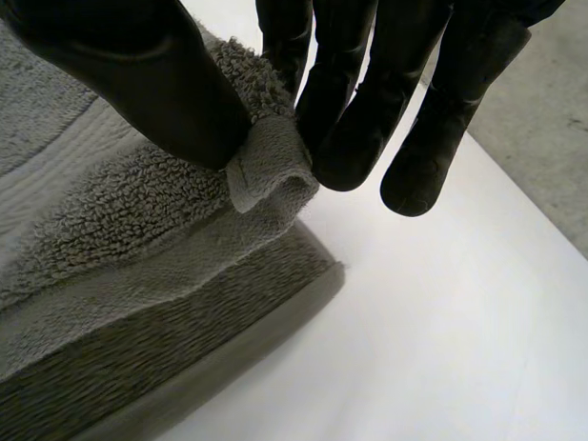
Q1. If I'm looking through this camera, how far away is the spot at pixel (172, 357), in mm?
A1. I'd estimate 181 mm.

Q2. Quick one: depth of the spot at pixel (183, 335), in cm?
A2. The spot at pixel (183, 335) sits about 18.8 cm away.

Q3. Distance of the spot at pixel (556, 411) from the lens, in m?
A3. 0.326 m, roughly.

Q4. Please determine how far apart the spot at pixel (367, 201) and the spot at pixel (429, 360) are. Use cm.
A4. Best guess: 13.5 cm.

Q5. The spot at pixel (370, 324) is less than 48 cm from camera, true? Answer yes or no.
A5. Yes

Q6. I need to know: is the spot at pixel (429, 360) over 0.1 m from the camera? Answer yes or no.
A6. Yes

